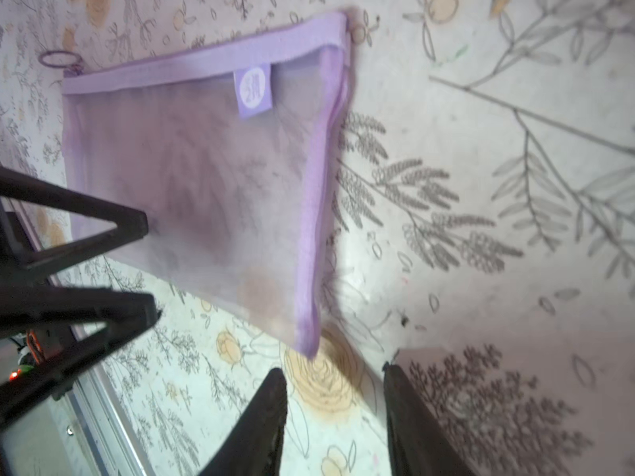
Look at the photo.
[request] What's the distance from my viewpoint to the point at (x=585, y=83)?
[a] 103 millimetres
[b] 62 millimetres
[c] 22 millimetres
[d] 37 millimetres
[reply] b
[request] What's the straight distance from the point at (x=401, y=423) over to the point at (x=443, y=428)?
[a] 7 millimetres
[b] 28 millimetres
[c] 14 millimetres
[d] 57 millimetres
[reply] b
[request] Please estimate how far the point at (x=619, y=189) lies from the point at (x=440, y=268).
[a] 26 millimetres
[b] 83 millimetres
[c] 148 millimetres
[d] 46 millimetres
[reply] d
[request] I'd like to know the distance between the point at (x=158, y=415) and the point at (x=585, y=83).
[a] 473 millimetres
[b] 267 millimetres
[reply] b
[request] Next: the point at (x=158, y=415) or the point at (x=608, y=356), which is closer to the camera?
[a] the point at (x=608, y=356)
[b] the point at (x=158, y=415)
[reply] a
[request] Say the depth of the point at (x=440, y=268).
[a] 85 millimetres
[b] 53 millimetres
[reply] a
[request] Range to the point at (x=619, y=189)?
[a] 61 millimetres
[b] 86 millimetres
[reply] a
